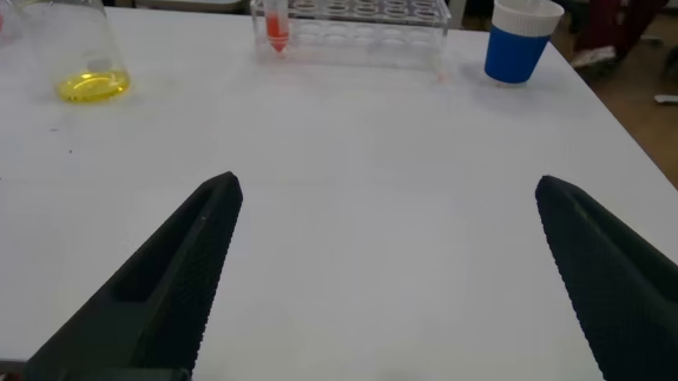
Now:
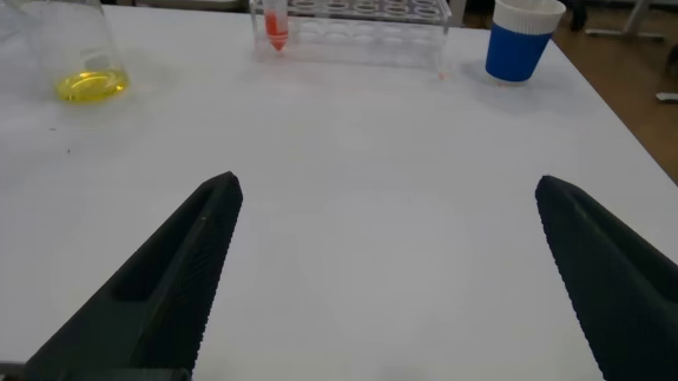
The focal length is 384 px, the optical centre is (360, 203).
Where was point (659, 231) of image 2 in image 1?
[657, 232]
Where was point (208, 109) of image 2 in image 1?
[209, 110]
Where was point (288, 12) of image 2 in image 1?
[288, 14]
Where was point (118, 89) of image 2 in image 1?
[120, 90]
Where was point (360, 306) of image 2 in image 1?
[360, 305]
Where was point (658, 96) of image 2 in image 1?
[656, 98]
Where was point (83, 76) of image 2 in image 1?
[84, 77]
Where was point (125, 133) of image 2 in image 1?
[127, 134]
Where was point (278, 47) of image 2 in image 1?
[279, 49]
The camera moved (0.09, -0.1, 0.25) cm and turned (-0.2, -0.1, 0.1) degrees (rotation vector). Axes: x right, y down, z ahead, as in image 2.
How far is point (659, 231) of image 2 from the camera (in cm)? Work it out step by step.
Match in image 1: (657, 232)
Lens distortion: small
With the camera's turn undone = (657, 232) rotated by (0.2, 0.1, -0.1) degrees = (658, 230)
Parallax in x = 658 - 659 = -1 px, too small to triangulate
Estimated depth ≈ 31.2 cm
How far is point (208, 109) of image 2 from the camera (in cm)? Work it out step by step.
Match in image 1: (209, 110)
Lens distortion: small
With the camera's turn undone = (209, 110) rotated by (0.2, 0.1, -0.1) degrees = (209, 109)
Parallax in x = 209 - 208 = 1 px, too small to triangulate
Estimated depth ≈ 41.1 cm
